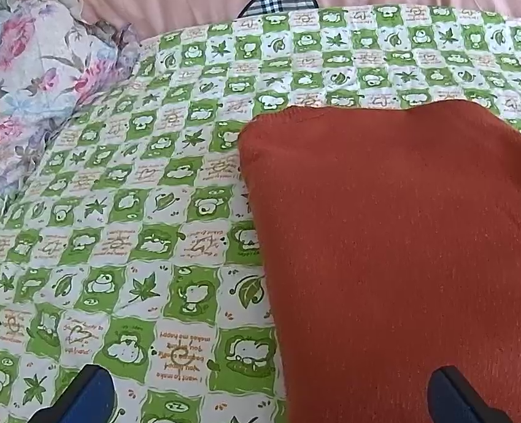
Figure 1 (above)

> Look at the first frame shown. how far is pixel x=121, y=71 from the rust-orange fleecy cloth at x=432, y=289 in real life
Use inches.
22.0
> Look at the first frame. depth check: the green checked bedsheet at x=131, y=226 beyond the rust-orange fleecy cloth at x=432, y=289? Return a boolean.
true
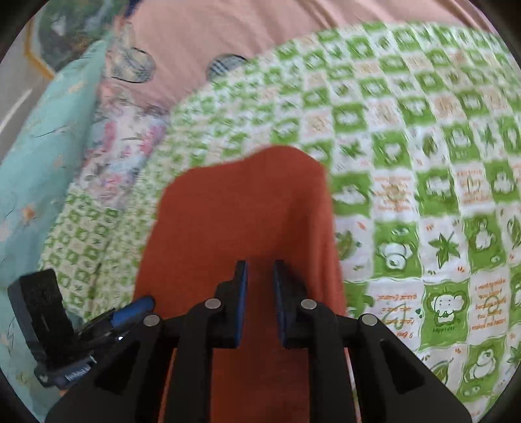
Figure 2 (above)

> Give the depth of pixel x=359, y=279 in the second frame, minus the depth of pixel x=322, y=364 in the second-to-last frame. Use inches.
-2.2
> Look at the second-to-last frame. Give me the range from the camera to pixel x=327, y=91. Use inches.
16.5
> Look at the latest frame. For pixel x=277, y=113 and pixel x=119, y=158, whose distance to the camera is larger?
pixel x=119, y=158
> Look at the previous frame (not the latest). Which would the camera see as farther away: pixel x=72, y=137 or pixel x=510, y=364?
pixel x=72, y=137
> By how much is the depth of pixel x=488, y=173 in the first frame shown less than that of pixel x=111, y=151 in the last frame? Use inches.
7.9
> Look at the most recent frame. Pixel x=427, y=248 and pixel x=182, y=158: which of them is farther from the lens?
pixel x=182, y=158
